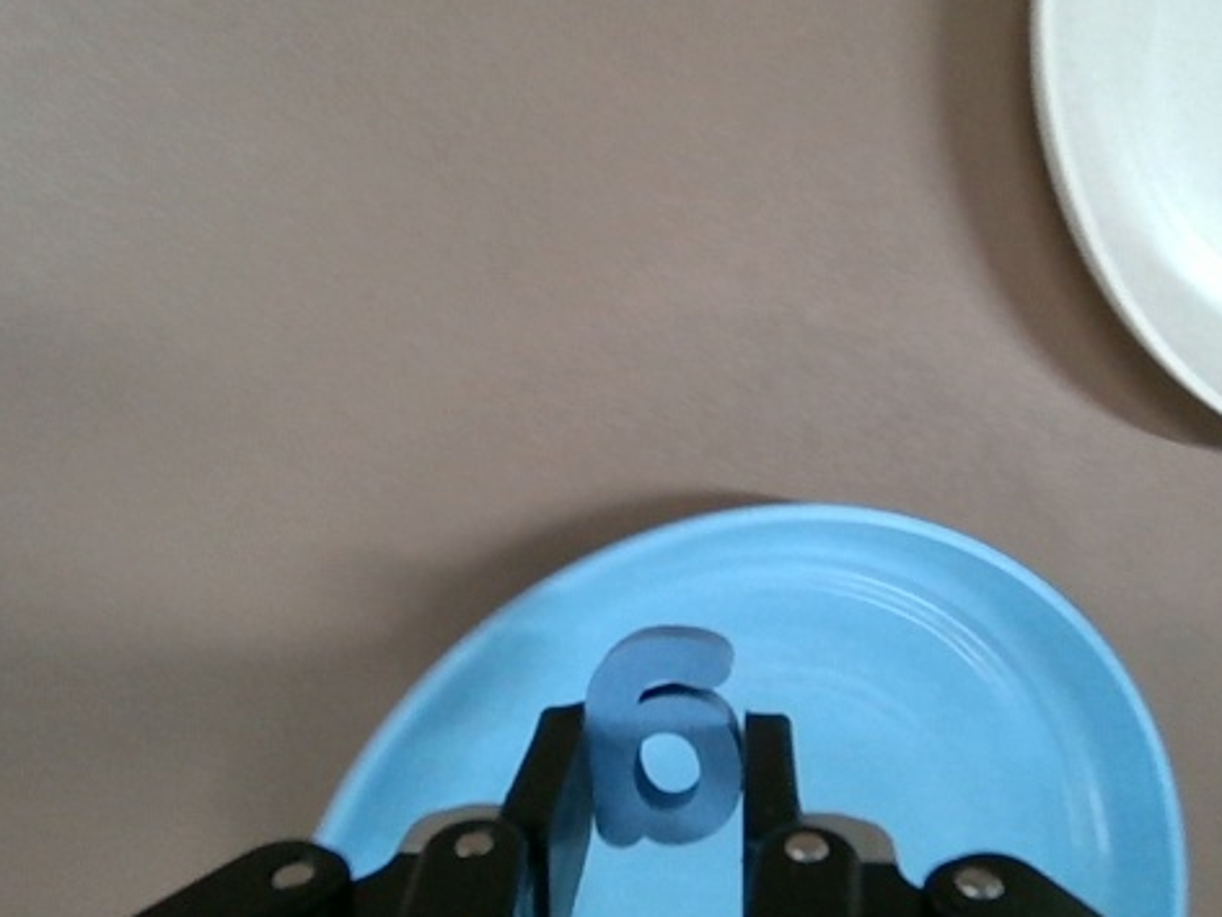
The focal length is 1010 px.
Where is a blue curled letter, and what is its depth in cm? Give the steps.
Location: (658, 674)
Endpoints: (655, 627), (671, 842)
Apparent size = √((671 - 655)² + (842 - 627)²) = 216 px
Actual size ≈ 3.3 cm
Depth = focal length × actual size / apparent size = 1010 × 3.3 / 216 = 15.4 cm
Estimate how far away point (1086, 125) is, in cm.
23.2
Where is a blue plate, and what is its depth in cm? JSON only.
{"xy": [964, 713], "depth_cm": 23.8}
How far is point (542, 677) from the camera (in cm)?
20.7
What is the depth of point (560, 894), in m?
0.13
